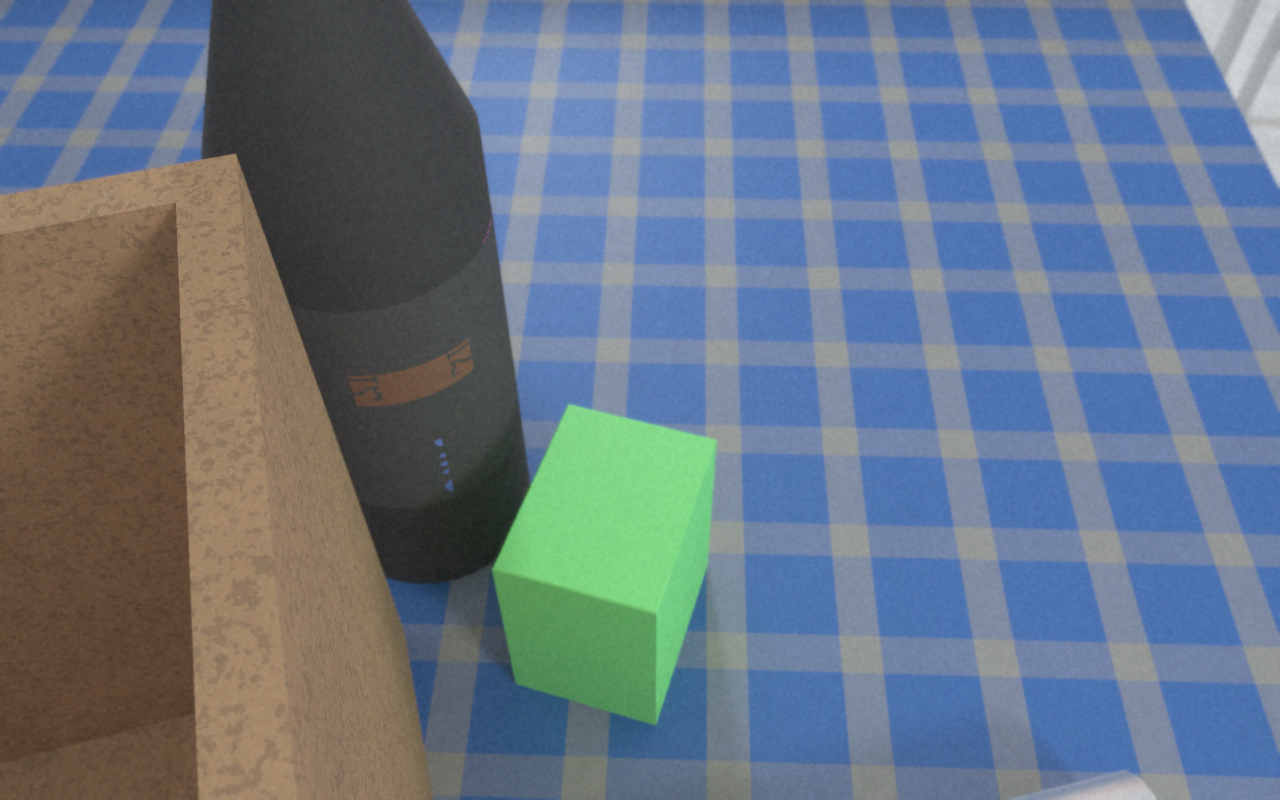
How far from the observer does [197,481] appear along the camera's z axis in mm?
148

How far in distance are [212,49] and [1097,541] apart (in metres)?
0.28

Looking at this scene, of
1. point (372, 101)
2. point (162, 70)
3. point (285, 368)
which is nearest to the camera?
point (285, 368)

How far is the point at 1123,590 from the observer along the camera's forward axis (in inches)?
12.98

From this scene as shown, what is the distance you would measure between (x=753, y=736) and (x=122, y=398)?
18.1 centimetres

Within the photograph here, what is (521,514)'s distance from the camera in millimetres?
275

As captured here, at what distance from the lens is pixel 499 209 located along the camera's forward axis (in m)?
0.44

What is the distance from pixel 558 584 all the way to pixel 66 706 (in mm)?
133

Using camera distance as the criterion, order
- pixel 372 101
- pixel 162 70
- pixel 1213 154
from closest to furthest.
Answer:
pixel 372 101
pixel 1213 154
pixel 162 70

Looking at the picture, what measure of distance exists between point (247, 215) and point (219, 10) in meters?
0.05

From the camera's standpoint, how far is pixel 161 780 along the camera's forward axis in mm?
293

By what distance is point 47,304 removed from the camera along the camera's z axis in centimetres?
19.2

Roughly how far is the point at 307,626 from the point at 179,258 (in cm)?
6.3

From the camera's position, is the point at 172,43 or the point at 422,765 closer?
the point at 422,765

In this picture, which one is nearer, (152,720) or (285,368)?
(285,368)

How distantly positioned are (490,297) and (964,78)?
0.31 meters

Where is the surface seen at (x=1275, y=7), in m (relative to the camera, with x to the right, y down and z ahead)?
(1.214, -0.750, 2.153)

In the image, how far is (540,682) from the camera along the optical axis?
0.31 metres

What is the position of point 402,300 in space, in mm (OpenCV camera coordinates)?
(-52, -22, 246)

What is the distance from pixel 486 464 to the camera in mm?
304

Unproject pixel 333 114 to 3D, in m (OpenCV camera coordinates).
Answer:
(-0.059, -0.055, 0.215)

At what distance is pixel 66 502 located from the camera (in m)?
0.23
